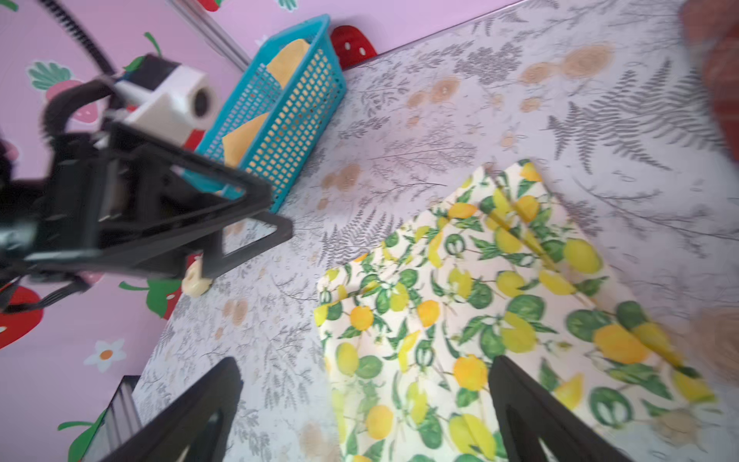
For alignment with the lemon-print skirt at pixel (489, 280), the direction of travel is right.
Projected onto the approach axis, the distance from the fingertips to the lemon-print skirt at pixel (489, 280) comes to 11 centimetres.
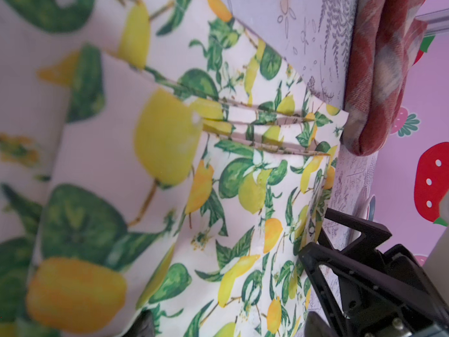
For alignment with the cloth at pixel (388, 34), the direction of travel is right.
Projected onto the approach axis, the distance from the fingertips to the cloth at pixel (388, 34) comes to 23 centimetres.
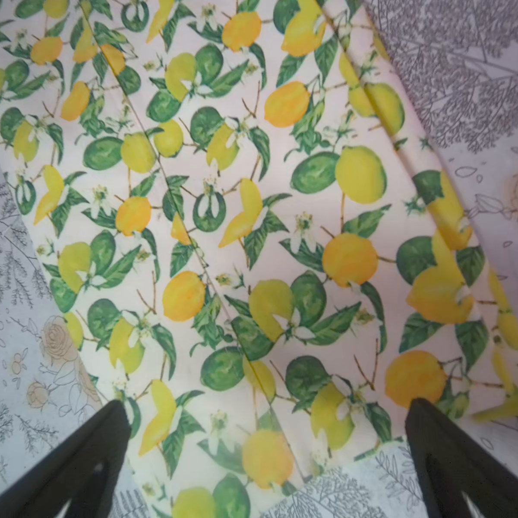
Projected onto the approach axis, the distance from the fingertips to the lemon-print skirt at pixel (274, 283) comes to 6 centimetres.
